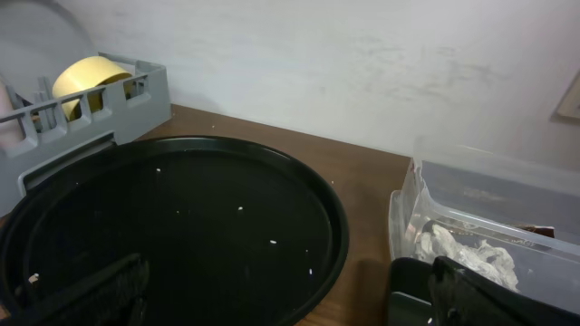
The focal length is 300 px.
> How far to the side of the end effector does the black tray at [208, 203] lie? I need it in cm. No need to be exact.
10 cm to the left
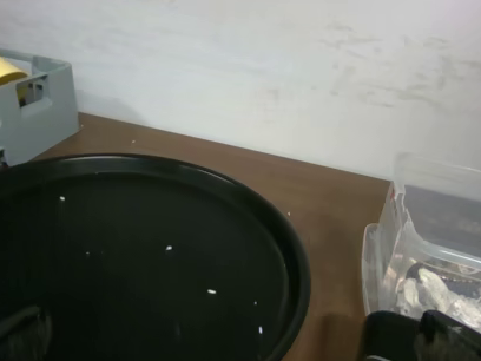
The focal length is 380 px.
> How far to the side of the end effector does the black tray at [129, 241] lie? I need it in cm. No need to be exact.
10 cm to the left
